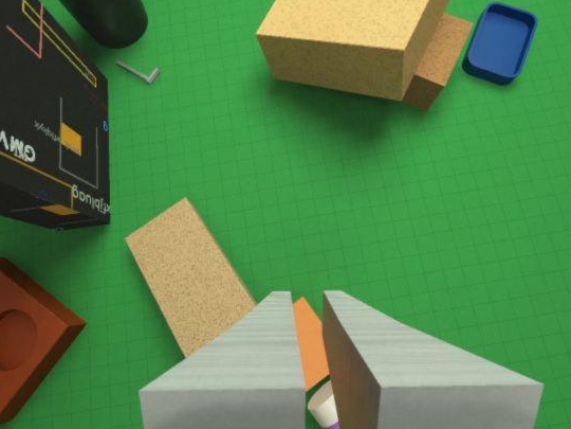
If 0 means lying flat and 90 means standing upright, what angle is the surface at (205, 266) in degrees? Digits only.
11
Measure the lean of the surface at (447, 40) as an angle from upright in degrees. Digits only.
90
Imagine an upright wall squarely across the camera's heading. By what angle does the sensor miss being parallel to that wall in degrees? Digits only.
75
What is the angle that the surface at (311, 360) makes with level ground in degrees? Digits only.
0
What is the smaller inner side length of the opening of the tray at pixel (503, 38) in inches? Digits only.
1.6
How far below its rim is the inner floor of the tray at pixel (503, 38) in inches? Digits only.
0.3
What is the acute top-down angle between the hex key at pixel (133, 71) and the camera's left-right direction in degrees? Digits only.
31
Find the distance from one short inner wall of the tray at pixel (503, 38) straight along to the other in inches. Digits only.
2.6
